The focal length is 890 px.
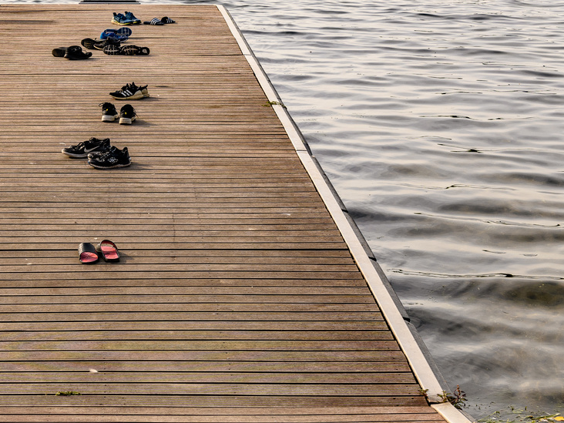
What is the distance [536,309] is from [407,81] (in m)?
8.77

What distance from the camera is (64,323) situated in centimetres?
636

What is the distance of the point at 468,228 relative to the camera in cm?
1108

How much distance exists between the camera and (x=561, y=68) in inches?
717

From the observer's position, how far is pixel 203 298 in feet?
22.4

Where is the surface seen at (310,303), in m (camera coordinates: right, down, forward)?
(0.22, 0.71, 6.87)

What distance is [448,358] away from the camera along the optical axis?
27.1ft

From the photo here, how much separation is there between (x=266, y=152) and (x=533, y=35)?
12.8 m

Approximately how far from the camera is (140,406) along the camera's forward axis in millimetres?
5548

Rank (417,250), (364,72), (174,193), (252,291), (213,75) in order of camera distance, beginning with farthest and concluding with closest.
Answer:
(364,72) → (213,75) → (417,250) → (174,193) → (252,291)

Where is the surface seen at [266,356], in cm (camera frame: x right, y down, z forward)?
(-11, 101, 617)

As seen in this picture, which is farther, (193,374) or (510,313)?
(510,313)

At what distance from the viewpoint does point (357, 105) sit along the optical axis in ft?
52.1

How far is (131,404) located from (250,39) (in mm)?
15529

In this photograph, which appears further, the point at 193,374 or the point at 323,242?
the point at 323,242

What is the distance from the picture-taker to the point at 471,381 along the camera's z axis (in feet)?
26.0

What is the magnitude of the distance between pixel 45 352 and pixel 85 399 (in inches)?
24.5

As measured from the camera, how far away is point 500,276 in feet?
32.1

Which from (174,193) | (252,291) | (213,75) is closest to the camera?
(252,291)

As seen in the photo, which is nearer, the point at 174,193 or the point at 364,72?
the point at 174,193

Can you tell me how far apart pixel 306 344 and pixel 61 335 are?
1757 mm

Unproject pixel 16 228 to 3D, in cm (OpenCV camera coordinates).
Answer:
(-237, 15, 775)

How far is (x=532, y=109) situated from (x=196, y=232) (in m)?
9.37
